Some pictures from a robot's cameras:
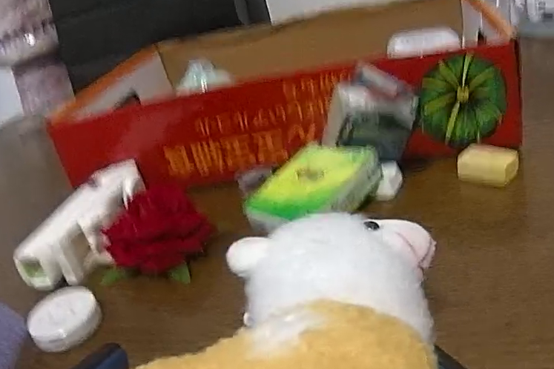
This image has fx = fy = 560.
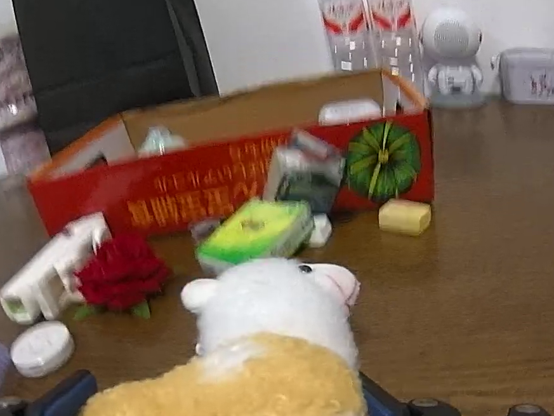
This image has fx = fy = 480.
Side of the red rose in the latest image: left.
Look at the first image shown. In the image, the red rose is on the left.
